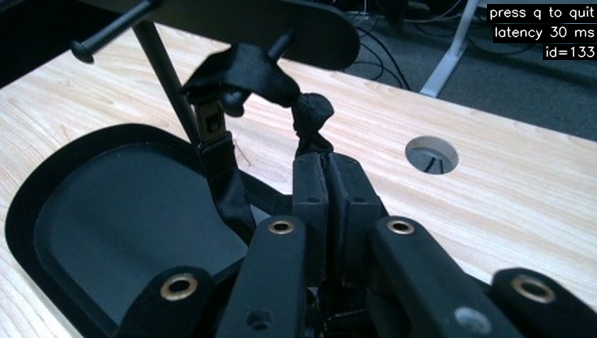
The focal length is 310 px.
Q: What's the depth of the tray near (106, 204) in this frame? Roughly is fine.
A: 29 centimeters.
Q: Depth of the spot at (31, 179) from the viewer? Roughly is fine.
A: 28 centimeters.
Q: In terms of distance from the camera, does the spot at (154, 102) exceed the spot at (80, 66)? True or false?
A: False.
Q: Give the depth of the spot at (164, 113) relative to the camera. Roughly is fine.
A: 37 centimeters.
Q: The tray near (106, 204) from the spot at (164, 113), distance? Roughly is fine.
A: 13 centimeters.
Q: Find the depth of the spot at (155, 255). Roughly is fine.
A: 25 centimeters.
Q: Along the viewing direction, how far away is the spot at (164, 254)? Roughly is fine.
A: 25 centimeters.
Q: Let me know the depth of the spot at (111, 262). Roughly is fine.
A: 25 centimeters.
